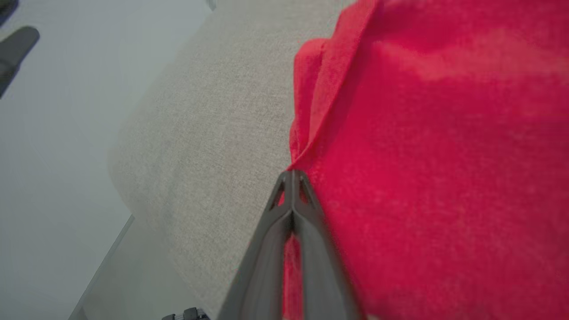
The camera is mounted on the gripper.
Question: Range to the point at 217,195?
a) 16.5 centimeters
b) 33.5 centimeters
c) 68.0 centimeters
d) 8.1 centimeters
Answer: a

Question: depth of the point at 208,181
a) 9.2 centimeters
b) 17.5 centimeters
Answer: b

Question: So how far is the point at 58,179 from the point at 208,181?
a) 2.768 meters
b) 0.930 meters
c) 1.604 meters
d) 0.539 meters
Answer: d

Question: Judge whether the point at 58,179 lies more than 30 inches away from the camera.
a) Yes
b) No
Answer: b

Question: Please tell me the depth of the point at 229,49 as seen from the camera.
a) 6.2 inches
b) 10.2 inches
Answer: b

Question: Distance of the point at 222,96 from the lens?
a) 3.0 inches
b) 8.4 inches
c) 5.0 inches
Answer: b

